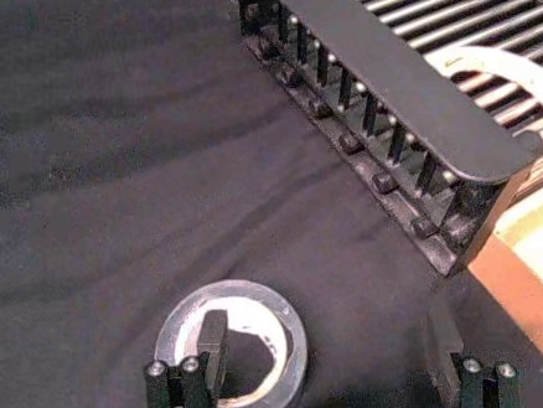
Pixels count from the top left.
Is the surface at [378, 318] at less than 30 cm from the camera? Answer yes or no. yes
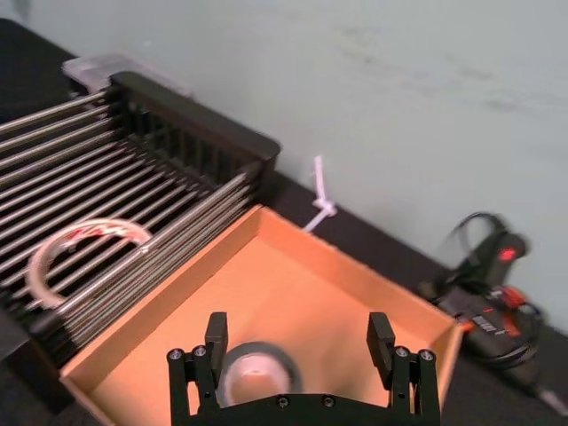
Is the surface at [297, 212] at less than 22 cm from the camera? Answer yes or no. no
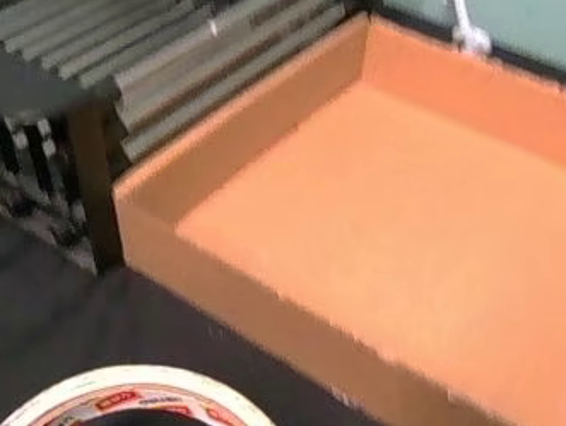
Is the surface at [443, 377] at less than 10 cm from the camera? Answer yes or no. no
